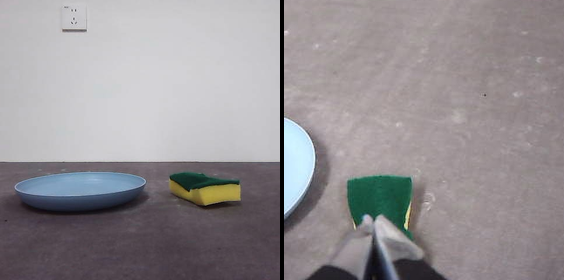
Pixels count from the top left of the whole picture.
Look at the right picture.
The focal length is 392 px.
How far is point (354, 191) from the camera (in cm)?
39.5
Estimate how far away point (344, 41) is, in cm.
65.4
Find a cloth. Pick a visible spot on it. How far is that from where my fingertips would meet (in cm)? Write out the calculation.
Where the fingertips would meet: at (374, 229), depth ≈ 13.4 cm
Cloth: at (380, 197), depth ≈ 38.6 cm
Ahead = object depth − fingertip depth = 38.6 − 13.4 = 25.2 cm
Right of the fingertips ≈ 0.6 cm
Down from the fingertips ≈ 1.8 cm
Distance = √(ahead² + right² + down²) = √(25.2² + 0.6² + 1.8²) = 25.3 cm
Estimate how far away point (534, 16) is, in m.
0.632
